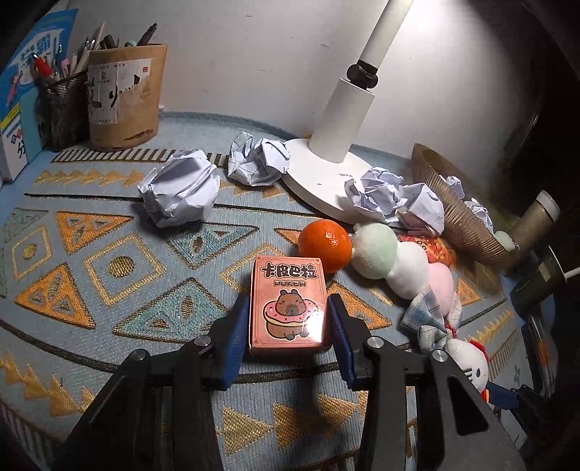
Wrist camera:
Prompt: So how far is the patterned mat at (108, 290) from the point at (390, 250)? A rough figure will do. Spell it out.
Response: two hundred two millimetres

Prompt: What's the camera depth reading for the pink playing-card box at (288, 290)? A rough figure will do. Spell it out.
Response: one hundred seventeen millimetres

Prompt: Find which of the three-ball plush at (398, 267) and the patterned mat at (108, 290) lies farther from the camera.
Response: the three-ball plush

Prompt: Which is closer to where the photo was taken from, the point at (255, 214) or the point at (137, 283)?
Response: the point at (137, 283)

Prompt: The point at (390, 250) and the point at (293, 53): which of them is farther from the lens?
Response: the point at (293, 53)

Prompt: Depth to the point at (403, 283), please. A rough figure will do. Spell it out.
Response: one hundred fifty-seven millimetres

